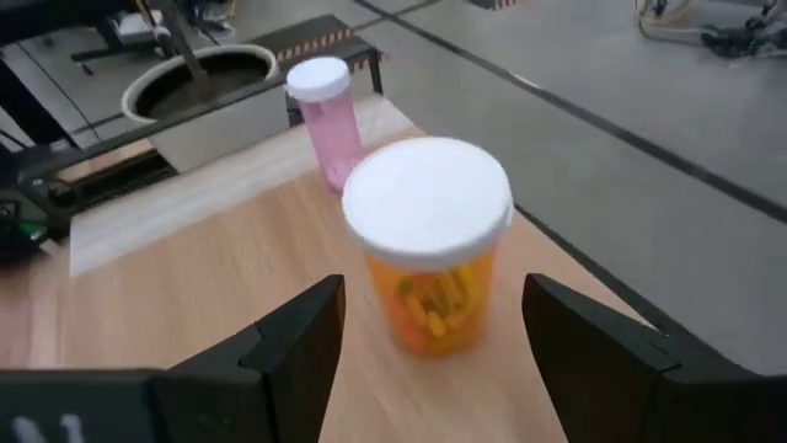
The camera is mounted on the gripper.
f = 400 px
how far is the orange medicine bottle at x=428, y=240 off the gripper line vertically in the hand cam Up 0.021 m
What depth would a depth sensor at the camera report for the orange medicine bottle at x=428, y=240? 0.089 m
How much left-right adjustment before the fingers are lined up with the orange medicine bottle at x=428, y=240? Left 0.004 m
